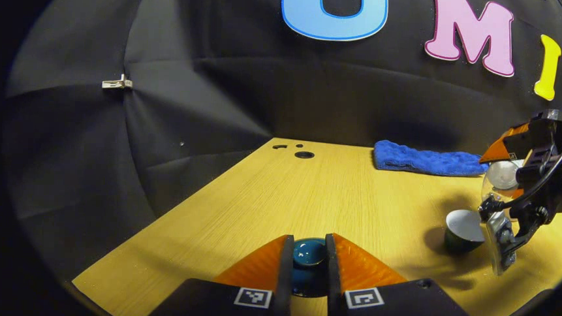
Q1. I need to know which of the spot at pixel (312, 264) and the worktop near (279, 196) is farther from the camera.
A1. The worktop near (279, 196).

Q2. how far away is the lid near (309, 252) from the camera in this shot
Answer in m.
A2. 0.121 m.

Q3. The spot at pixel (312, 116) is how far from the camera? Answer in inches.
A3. 24.3 in.

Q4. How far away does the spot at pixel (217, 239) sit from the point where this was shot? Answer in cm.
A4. 23.6 cm.

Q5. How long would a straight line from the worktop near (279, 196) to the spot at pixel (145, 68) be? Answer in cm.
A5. 56.5 cm.

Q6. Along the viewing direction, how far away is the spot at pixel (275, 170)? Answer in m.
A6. 0.473 m.

